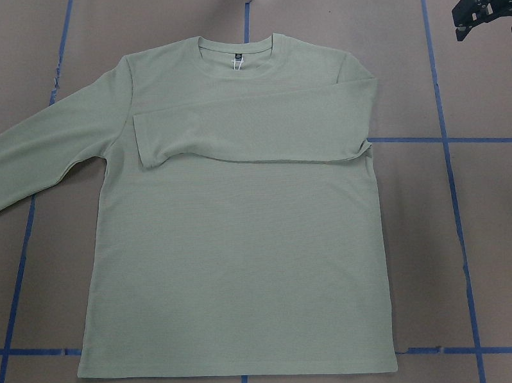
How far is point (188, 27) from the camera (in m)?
0.992
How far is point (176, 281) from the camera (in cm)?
79.4
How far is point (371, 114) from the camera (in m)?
0.916
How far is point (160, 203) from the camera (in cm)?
84.9
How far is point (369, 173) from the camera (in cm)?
86.3
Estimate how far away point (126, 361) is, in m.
0.743
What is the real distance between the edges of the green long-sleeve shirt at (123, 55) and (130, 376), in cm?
63.3
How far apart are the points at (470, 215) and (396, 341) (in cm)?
28.2
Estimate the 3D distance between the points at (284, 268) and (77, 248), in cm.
37.7
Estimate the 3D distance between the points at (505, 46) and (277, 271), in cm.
71.3
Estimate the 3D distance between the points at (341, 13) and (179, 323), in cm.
75.4
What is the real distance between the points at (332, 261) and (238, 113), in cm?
34.8
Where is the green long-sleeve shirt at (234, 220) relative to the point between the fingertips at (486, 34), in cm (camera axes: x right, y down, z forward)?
-41.0, 30.7, 11.2
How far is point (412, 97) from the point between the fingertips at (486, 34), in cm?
22.6
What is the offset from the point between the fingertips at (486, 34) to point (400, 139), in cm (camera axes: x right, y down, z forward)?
-8.2, 14.9, 17.6
